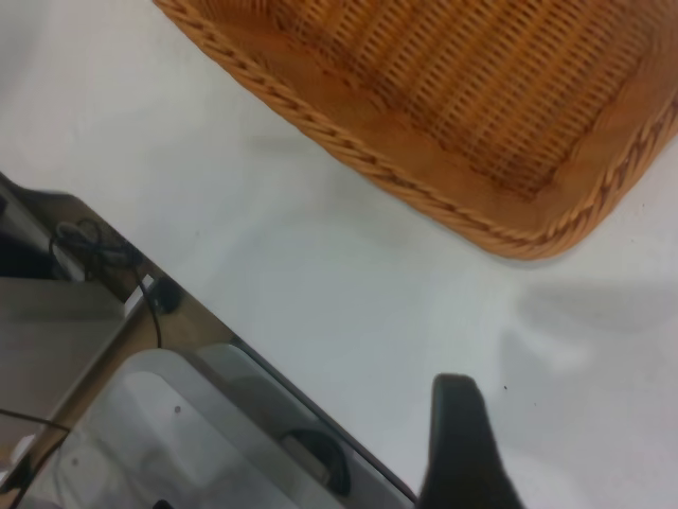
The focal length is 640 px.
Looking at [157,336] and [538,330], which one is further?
[157,336]

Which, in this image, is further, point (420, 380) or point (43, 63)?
point (43, 63)

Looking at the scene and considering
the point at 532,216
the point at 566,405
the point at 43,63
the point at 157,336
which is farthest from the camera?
the point at 157,336

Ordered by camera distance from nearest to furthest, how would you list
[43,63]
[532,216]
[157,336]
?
[532,216], [43,63], [157,336]

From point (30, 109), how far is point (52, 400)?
0.970 m

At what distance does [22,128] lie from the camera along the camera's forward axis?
493 millimetres

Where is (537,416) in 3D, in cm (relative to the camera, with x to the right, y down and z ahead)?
(11.9, 9.1, 37.7)

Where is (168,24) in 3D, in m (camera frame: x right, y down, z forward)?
(-0.117, -0.168, 0.464)

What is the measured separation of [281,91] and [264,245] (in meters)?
0.123

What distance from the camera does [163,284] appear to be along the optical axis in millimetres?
1358

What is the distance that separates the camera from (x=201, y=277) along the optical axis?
0.443 m

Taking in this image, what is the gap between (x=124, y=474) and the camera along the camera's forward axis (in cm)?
76.3

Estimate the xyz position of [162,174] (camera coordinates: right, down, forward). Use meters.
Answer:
(-0.121, -0.060, 0.457)

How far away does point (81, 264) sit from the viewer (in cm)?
139.3

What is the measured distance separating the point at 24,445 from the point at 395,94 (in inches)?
50.77

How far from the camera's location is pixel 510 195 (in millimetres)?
370

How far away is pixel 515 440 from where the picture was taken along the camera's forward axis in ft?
1.245

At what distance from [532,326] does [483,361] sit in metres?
0.035

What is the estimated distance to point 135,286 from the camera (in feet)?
4.467

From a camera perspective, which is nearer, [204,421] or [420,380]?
[420,380]

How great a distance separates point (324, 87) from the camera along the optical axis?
0.379m

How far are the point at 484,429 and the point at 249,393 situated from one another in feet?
2.607

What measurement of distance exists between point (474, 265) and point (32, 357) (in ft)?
3.156
